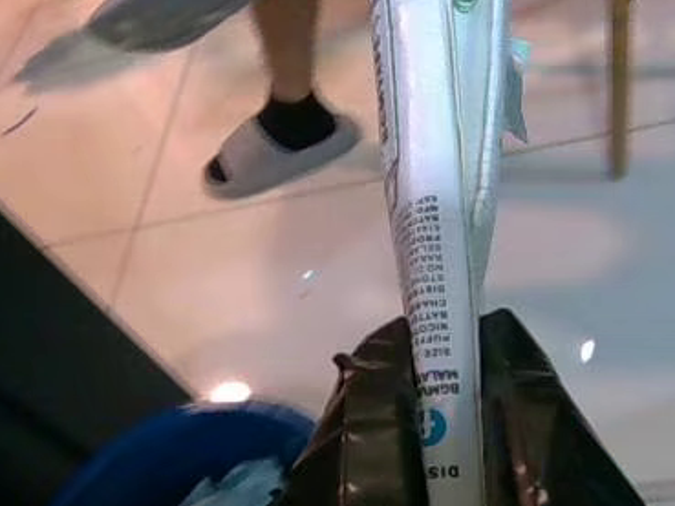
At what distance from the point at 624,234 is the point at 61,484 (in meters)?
0.672

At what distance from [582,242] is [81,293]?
22.68 inches

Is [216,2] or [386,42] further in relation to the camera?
[216,2]

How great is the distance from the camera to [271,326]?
3.185ft

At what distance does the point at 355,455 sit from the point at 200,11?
822mm

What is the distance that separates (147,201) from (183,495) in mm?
645

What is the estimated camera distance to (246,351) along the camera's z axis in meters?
0.956

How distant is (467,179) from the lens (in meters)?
0.103

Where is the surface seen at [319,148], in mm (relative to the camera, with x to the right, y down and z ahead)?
(-27, -160, 1147)

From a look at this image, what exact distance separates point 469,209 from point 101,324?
70.3 cm

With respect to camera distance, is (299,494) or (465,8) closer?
(299,494)

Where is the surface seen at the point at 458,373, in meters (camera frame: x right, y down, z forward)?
(0.014, 0.014, 0.085)

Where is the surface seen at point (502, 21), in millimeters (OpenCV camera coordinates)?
(27, -39, 123)

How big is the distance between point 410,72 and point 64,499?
0.589 meters

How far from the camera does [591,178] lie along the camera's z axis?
0.962 metres

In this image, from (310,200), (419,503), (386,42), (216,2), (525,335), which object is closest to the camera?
(419,503)

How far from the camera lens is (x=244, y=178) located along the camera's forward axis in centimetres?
114.9

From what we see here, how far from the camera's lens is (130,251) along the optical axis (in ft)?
3.790

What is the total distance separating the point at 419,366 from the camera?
0.283 ft

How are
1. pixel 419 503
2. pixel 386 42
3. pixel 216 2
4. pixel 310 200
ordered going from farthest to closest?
1. pixel 310 200
2. pixel 216 2
3. pixel 386 42
4. pixel 419 503

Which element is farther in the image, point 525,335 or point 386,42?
point 386,42

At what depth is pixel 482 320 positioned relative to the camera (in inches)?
3.77

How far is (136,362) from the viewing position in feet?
2.622
